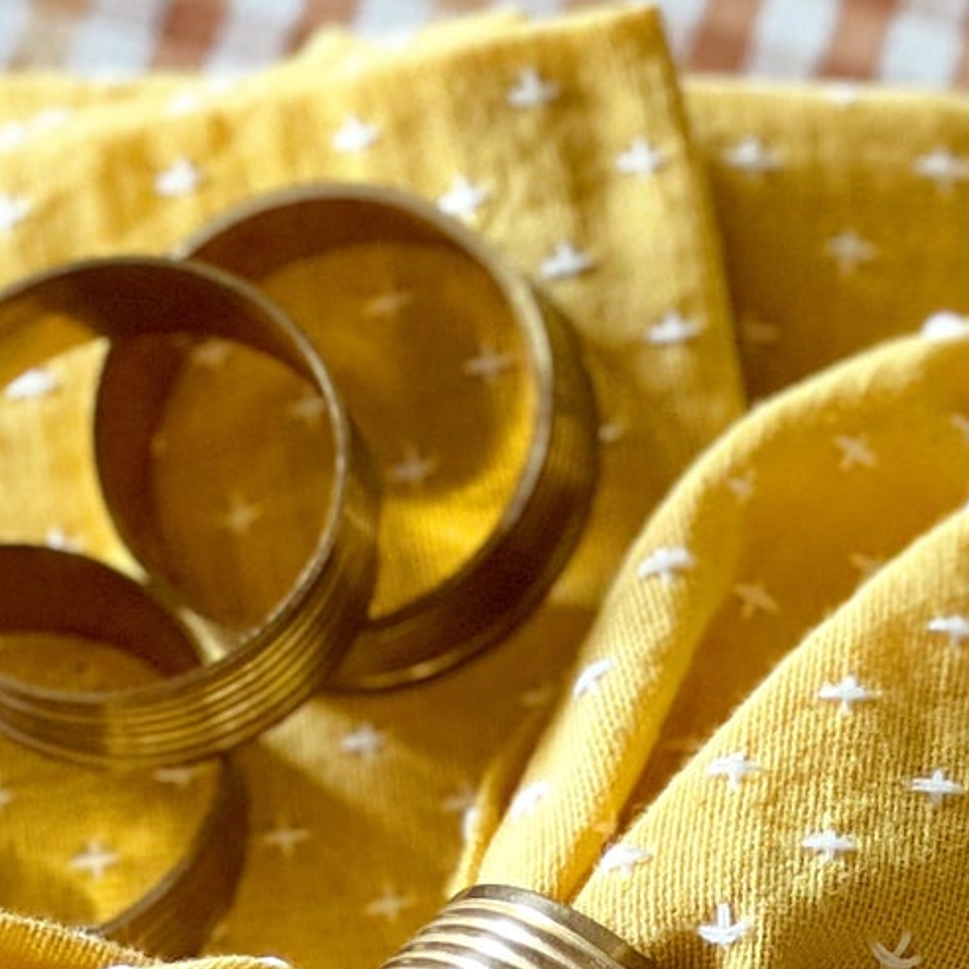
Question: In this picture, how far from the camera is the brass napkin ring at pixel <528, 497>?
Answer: About 601 mm

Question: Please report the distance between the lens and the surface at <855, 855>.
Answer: About 571 mm

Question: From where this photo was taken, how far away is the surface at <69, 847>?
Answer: About 612 mm

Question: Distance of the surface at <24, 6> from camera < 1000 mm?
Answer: Yep

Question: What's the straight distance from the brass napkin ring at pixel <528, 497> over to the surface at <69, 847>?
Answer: About 62 mm

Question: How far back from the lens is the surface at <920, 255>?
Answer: About 638 mm

